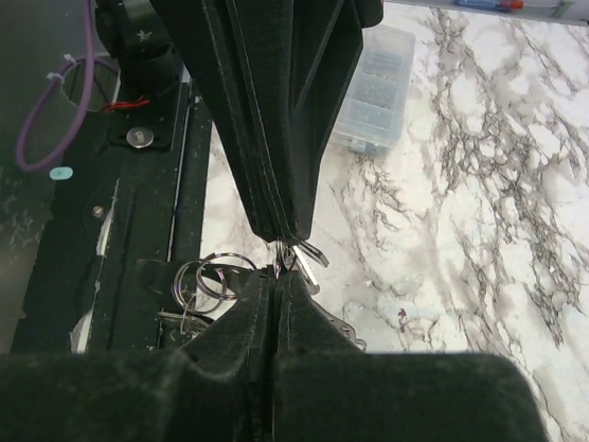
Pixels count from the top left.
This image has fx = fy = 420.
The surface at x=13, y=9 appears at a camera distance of 0.555 m.
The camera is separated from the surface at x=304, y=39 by 0.125 m.
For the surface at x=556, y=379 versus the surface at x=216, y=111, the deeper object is the surface at x=556, y=379.
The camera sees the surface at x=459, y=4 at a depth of 0.727 m.
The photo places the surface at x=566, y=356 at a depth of 0.424 m.
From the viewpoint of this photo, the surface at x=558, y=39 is 0.684 m away.
